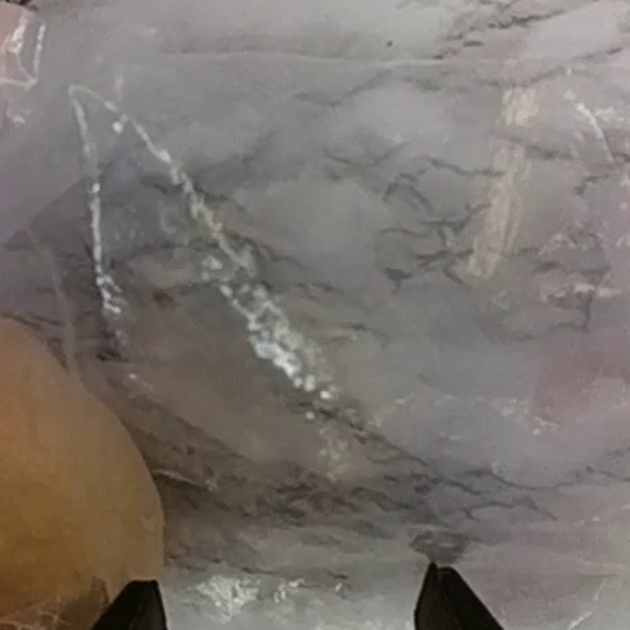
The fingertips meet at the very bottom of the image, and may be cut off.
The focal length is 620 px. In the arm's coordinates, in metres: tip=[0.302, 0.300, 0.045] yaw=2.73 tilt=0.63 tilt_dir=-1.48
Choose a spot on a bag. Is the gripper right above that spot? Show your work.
Bag: at (508, 323)
Going straight down, the gripper lands at: (341, 540)
Gap right in the picture: about 0.036 m
Gap up in the picture: about 0.046 m
Picture right, in the arm's axes = (cos(yaw), sin(yaw)) = (cos(2.73), sin(2.73)) = (-0.916, 0.400)
Picture up, in the arm's axes = (-sin(yaw), cos(yaw)) = (-0.400, -0.916)
Move = gap right * picture right + gap up * picture up = 0.036 * (-0.916, 0.400) + 0.046 * (-0.400, -0.916) = (-0.051, -0.028) m
Goal = tip + move = (0.302, 0.300) + (-0.051, -0.028) = (0.251, 0.272) m
Length of the move = sqrt((-0.051)^2 + (-0.028)^2) = 0.058 m
Lined up (within 0.02 m)? 0.058 >= 0.02, so no
